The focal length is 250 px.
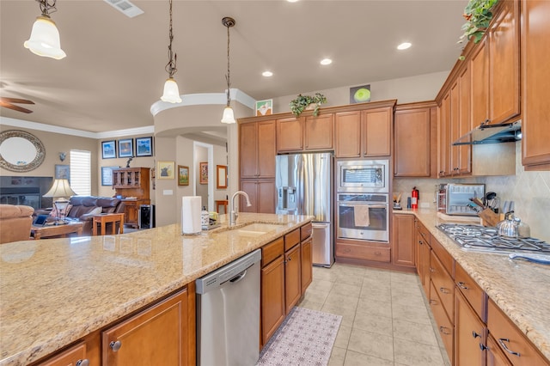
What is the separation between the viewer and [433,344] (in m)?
1.95

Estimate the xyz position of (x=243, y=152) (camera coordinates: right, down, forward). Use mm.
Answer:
(-568, -552, 4441)

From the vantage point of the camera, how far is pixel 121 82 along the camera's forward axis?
13.6 feet

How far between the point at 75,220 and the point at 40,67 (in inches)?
111

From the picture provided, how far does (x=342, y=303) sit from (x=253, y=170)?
8.34ft

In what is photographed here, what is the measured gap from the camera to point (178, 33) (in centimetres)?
276

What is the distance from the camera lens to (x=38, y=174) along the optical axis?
22.3 ft

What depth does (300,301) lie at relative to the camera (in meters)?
2.68

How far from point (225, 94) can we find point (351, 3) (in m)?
2.79

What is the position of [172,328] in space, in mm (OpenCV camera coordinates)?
(-418, 593, 998)

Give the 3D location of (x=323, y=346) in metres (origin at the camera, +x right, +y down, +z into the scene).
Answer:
(0.39, 1.30, 1.95)

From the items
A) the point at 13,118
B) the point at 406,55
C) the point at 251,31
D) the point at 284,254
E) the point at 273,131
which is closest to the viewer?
the point at 284,254

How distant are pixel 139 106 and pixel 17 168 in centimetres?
406

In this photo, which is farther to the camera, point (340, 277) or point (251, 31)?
point (340, 277)

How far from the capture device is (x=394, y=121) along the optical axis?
3701 millimetres

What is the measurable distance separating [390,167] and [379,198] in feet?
1.54

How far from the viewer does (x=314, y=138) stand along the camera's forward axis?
156 inches

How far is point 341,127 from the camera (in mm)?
3781

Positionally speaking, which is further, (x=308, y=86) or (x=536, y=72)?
(x=308, y=86)

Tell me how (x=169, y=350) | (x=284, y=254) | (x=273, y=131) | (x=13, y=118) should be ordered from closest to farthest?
(x=169, y=350) < (x=284, y=254) < (x=273, y=131) < (x=13, y=118)

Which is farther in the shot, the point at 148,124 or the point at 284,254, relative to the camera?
the point at 148,124

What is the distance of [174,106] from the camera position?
195 inches

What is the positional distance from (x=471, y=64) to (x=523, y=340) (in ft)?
7.19
